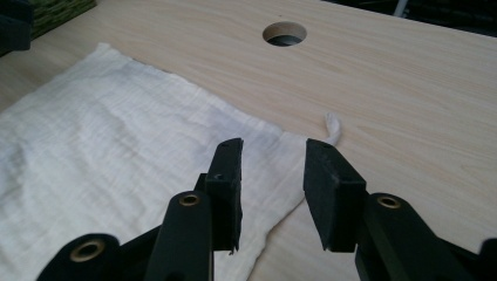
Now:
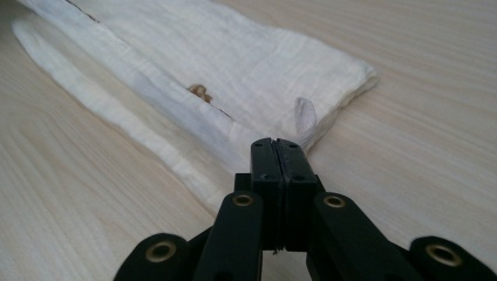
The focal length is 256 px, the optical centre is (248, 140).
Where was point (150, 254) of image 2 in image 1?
on the gripper
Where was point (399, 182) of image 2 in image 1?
out of view
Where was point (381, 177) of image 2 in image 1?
out of view
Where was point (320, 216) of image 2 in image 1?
on the gripper
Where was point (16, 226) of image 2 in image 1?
out of view
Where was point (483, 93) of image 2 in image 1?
out of view
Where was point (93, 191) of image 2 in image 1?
out of view
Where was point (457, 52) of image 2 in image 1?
out of view
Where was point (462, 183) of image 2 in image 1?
out of view
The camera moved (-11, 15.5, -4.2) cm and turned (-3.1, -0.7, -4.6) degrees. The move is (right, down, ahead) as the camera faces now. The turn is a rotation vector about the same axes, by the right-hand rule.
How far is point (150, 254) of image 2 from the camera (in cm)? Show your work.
Same point in image 1: it moves with the camera, so can't triangulate
Depth by eye ≈ 5.5 cm
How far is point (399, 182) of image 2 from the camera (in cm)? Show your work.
Same point in image 1: out of view, so can't triangulate
Depth by eye ≈ 13.1 cm
